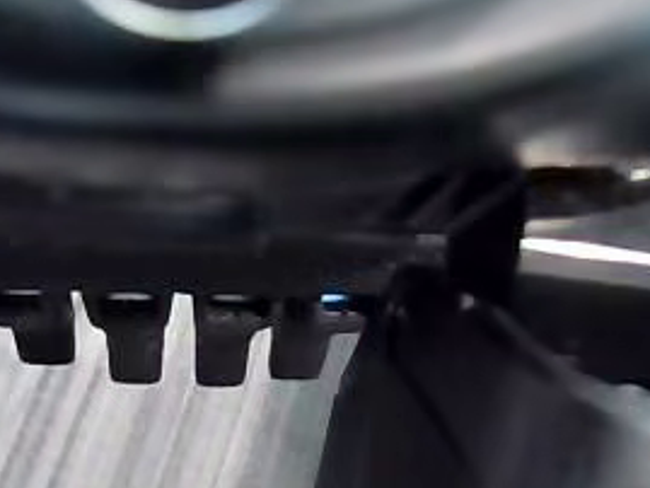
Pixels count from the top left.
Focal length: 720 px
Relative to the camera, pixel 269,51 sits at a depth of 2 inches.
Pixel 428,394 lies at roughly 2 inches from the camera.
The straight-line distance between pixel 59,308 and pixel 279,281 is 2 inches.
